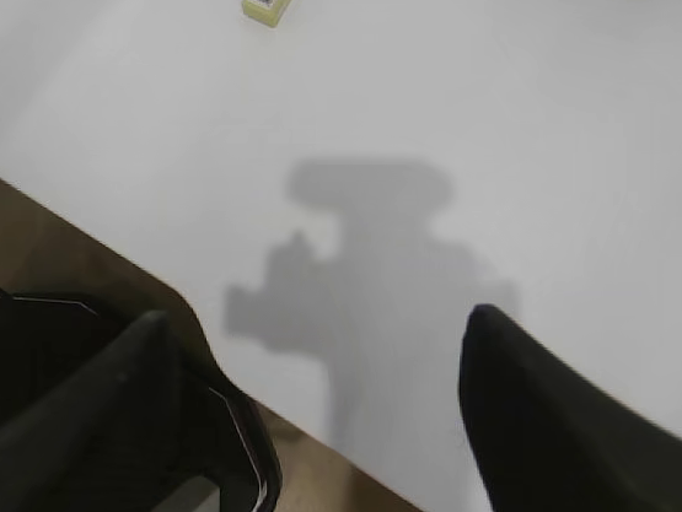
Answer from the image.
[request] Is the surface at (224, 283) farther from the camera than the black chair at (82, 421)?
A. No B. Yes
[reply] B
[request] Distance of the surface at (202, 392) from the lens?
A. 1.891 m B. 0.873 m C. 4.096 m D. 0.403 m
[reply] B
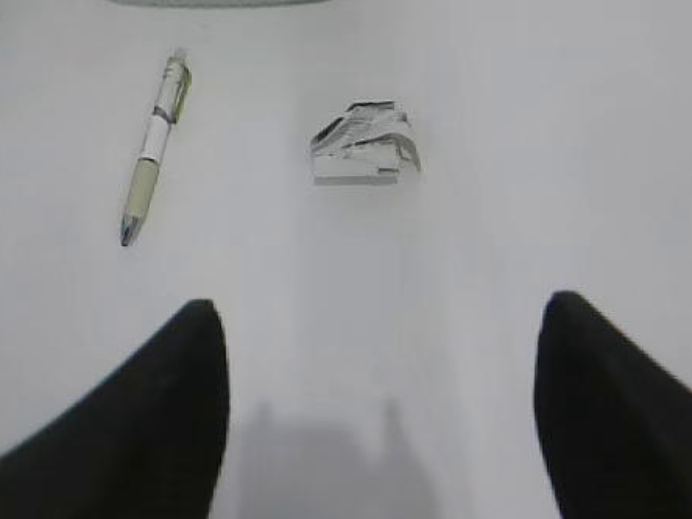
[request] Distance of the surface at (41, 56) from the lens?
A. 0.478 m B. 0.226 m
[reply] A
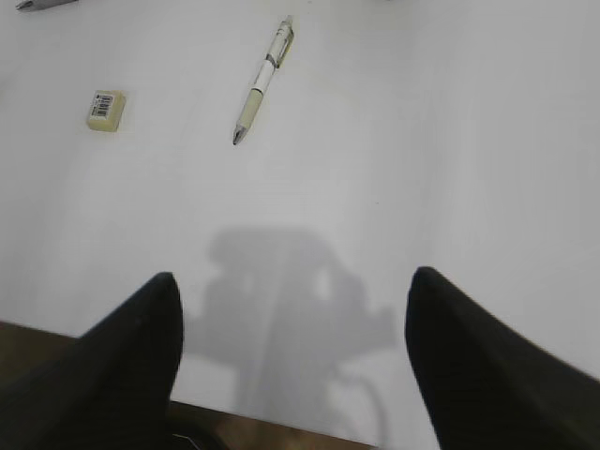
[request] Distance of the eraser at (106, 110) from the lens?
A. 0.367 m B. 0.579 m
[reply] A
